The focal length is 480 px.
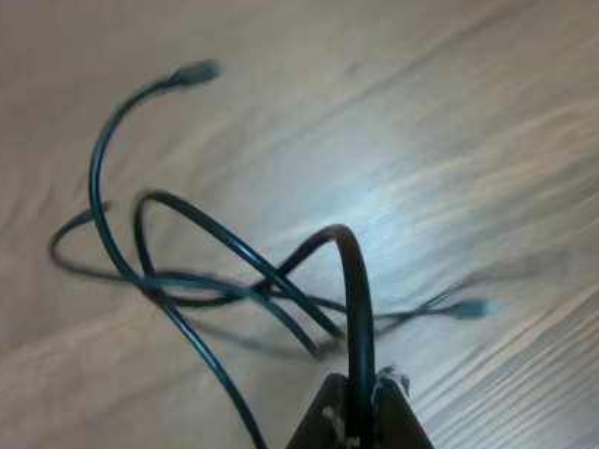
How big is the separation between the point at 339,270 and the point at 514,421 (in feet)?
0.658

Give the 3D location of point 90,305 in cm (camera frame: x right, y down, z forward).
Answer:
(-17.3, 6.8, 42.9)

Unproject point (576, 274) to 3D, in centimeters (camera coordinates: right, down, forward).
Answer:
(25.2, 4.6, 40.4)

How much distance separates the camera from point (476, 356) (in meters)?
0.399

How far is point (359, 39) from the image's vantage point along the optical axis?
0.457m

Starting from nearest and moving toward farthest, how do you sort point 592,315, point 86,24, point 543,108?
point 592,315 → point 543,108 → point 86,24

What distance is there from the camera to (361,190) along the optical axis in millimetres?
431

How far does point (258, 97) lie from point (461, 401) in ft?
1.070

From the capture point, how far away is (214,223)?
0.435 meters

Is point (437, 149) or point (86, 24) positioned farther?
point (86, 24)

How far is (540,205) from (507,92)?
115mm

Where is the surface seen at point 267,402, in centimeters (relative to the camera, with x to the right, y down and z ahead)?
(-2.6, 14.9, 40.5)

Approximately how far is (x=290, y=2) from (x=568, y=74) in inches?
11.06

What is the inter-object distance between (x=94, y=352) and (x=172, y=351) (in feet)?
0.208

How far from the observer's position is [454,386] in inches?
15.59

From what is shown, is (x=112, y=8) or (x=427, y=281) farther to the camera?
(x=112, y=8)

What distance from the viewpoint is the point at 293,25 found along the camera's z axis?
464 millimetres

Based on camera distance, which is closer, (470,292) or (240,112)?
(470,292)

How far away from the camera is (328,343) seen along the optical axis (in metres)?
0.410

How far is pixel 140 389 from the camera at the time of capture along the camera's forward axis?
414mm

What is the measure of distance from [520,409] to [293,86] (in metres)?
0.355

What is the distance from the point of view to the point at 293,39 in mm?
461

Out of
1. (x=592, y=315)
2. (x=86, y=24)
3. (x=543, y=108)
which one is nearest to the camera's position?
(x=592, y=315)
